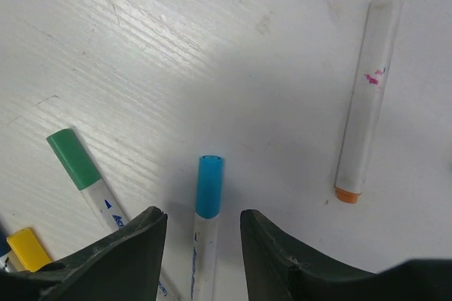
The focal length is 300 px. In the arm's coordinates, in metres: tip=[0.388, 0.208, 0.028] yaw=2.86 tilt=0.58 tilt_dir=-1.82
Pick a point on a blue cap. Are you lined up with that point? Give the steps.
Blue cap: pixel (211, 164)
Going straight down, the gripper lands at: (202, 211)
Offset right in the picture ~ 0.004 m
Offset up in the picture ~ 0.024 m
Picture right, in the arm's axes = (cos(yaw), sin(yaw)) = (cos(2.86), sin(2.86)) = (-0.961, 0.278)
Picture up, in the arm's axes = (-sin(yaw), cos(yaw)) = (-0.278, -0.961)
Move = offset right * picture right + offset up * picture up = 0.004 * (-0.961, 0.278) + 0.024 * (-0.278, -0.961) = (-0.011, -0.022) m
Goal = tip + move = (0.388, 0.208) + (-0.011, -0.022) = (0.377, 0.186) m
Length of the move = sqrt((-0.011)**2 + (-0.022)**2) = 0.025 m
Lined up (within 0.02 m)? 0.025 >= 0.02, so no
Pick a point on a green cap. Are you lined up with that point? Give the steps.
Green cap: pixel (64, 142)
Going straight down, the gripper lands at: (202, 211)
Offset right in the picture ~ -0.068 m
Offset up in the picture ~ 0.034 m
Picture right, in the arm's axes = (cos(yaw), sin(yaw)) = (cos(2.86), sin(2.86)) = (-0.961, 0.278)
Picture up, in the arm's axes = (-sin(yaw), cos(yaw)) = (-0.278, -0.961)
Move = offset right * picture right + offset up * picture up = -0.068 * (-0.961, 0.278) + 0.034 * (-0.278, -0.961) = (0.056, -0.052) m
Goal = tip + move = (0.388, 0.208) + (0.056, -0.052) = (0.444, 0.156) m
Length of the move = sqrt(0.056**2 + (-0.052)**2) = 0.076 m
Lined up (within 0.02 m)? 0.076 >= 0.02, so no
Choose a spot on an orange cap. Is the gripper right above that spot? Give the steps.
Orange cap: pixel (349, 198)
Going straight down, the gripper lands at: (202, 211)
Offset right in the picture ~ 0.074 m
Offset up in the picture ~ 0.008 m
Picture right, in the arm's axes = (cos(yaw), sin(yaw)) = (cos(2.86), sin(2.86)) = (-0.961, 0.278)
Picture up, in the arm's axes = (-sin(yaw), cos(yaw)) = (-0.278, -0.961)
Move = offset right * picture right + offset up * picture up = 0.074 * (-0.961, 0.278) + 0.008 * (-0.278, -0.961) = (-0.073, 0.013) m
Goal = tip + move = (0.388, 0.208) + (-0.073, 0.013) = (0.315, 0.221) m
Length of the move = sqrt((-0.073)**2 + 0.013**2) = 0.074 m
Lined up (within 0.02 m)? 0.074 >= 0.02, so no
